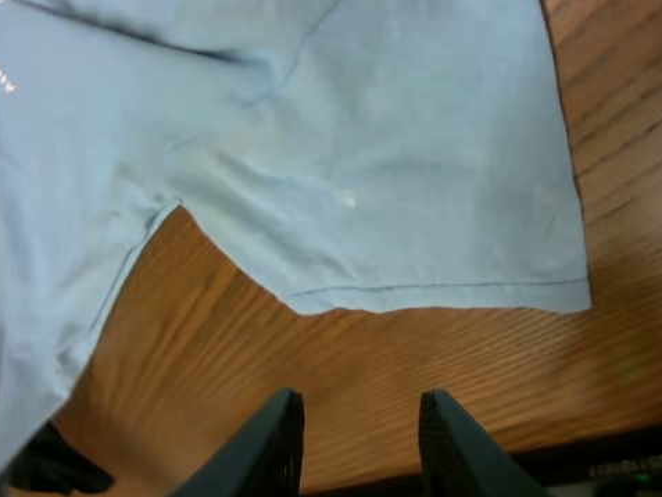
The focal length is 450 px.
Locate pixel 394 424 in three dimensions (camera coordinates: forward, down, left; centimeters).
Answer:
(30.2, 11.8, -4.4)

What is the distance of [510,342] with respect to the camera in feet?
0.73

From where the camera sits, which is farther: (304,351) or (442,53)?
(304,351)

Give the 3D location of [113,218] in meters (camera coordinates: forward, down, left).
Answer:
(0.303, -0.020, 0.142)

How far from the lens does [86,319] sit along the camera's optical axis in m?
0.40

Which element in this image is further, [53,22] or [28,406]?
[28,406]

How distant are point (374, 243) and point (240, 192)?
0.08 meters

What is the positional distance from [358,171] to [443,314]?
0.288ft

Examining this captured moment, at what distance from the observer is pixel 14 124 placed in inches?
11.45

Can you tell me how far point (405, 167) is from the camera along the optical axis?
195 mm

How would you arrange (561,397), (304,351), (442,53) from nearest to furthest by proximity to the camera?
(442,53)
(561,397)
(304,351)

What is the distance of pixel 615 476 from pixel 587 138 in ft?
0.50

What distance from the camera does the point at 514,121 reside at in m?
0.17

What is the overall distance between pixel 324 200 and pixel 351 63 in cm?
6.8

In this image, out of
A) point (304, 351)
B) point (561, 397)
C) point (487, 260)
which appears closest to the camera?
point (487, 260)

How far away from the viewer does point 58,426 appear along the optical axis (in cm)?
59.7

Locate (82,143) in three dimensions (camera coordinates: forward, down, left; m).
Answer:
(0.274, -0.062, 0.147)

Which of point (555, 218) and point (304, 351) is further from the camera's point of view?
point (304, 351)

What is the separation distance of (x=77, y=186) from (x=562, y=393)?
31.6 centimetres

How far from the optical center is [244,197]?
24.4 centimetres

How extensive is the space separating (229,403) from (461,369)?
21.2cm

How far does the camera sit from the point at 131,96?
239mm

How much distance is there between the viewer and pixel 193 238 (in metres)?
0.28
